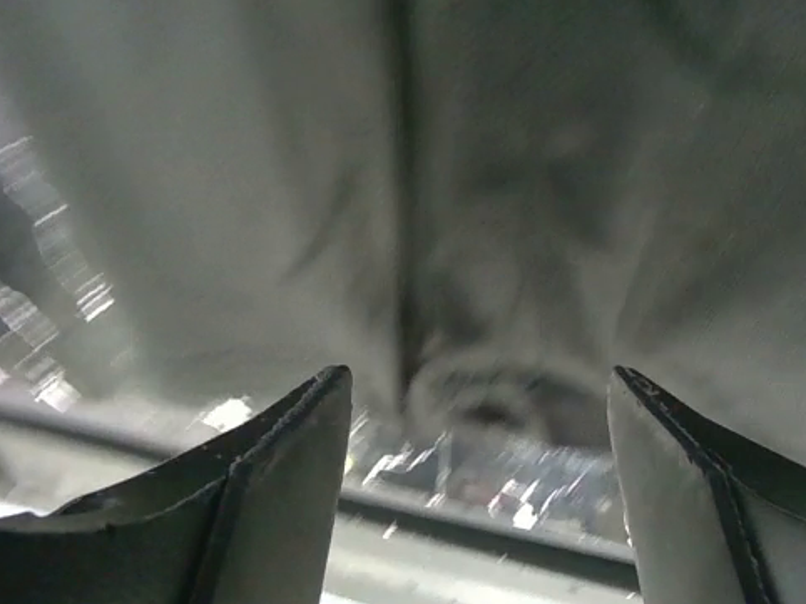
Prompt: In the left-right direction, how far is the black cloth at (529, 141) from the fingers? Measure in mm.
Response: right by 11 mm

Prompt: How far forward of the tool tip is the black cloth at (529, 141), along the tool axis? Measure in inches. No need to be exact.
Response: about 1 in

